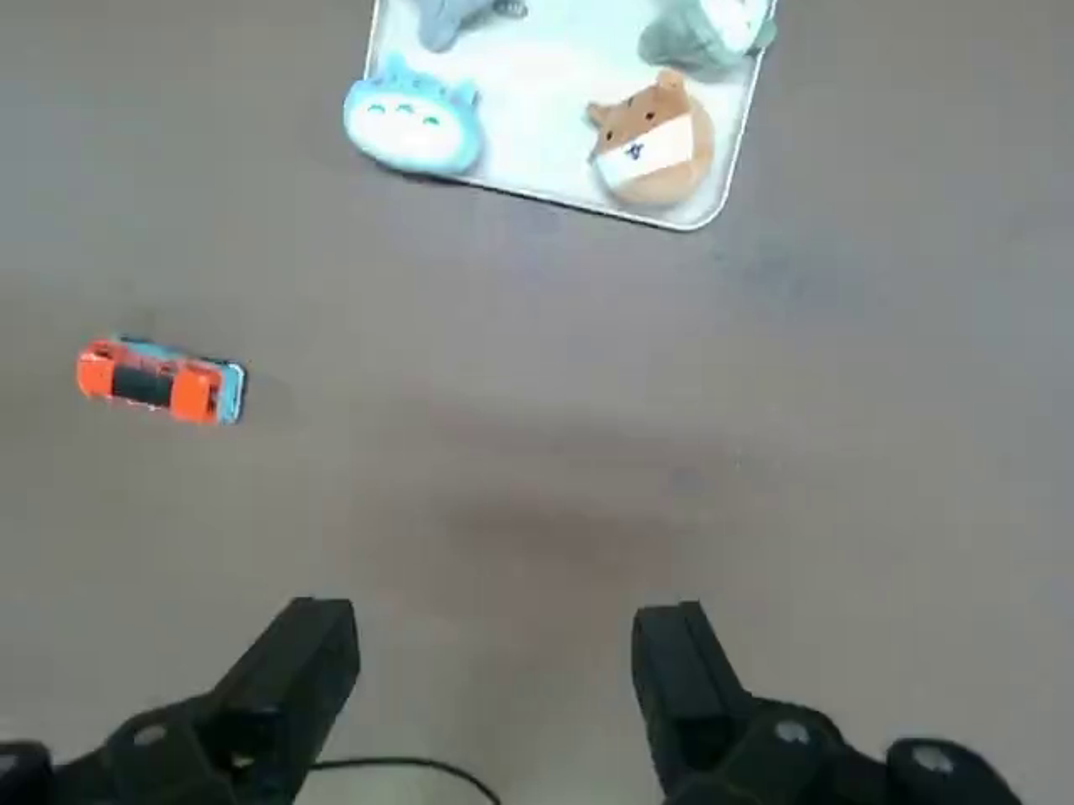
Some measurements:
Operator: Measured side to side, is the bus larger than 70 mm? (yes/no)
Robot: no
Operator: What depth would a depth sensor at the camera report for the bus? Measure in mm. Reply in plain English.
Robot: From the lens, the bus is about 521 mm away.
